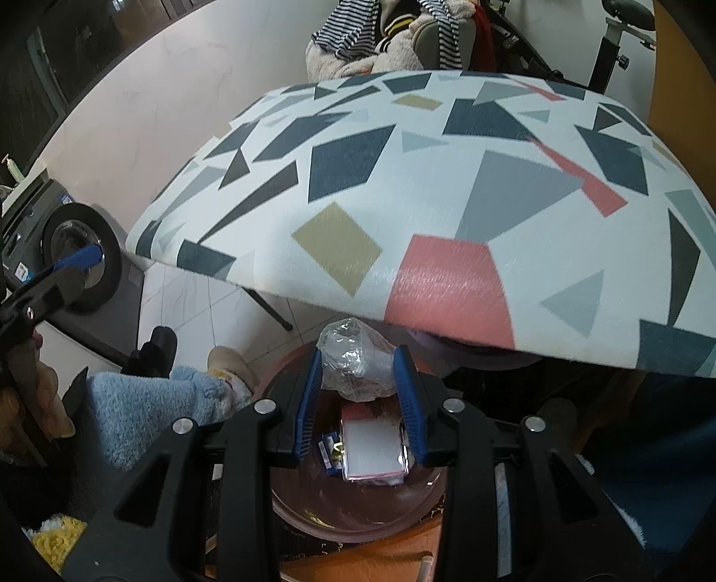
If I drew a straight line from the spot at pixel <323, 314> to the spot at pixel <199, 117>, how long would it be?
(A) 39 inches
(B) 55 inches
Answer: A
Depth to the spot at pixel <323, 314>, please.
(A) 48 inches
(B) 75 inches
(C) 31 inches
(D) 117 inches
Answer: C
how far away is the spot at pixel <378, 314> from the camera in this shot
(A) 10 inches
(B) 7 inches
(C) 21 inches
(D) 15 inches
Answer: B
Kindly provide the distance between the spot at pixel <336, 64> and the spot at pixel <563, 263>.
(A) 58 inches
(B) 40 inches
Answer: B
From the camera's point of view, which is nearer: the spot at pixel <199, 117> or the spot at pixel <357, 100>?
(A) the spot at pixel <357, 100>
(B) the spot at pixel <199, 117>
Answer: A
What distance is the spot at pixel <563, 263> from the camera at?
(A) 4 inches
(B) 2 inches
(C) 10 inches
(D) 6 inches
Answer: D
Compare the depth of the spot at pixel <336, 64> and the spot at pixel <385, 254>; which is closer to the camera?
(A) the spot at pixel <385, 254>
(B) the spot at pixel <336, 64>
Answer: A
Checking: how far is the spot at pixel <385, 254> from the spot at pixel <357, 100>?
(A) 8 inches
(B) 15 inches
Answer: B
